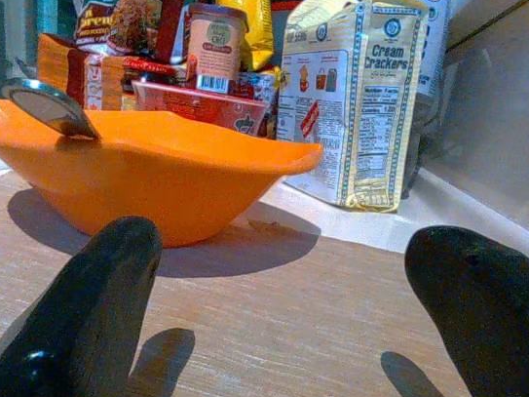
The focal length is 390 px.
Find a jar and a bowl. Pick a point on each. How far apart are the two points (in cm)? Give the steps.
Jar: pixel (218, 27), depth ~ 35.7 cm
Bowl: pixel (164, 167), depth ~ 13.9 cm
Offset in the image plane ~ 15.4 cm
Depth offset = 35.7 - 13.9 = 21.8 cm
Straight-line distance = sqrt(offset in the image plane**2 + depth offset**2) = sqrt(15.4**2 + 21.8**2) = 26.7 cm
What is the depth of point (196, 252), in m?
0.207
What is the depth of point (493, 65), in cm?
34.9
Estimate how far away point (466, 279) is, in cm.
7.8
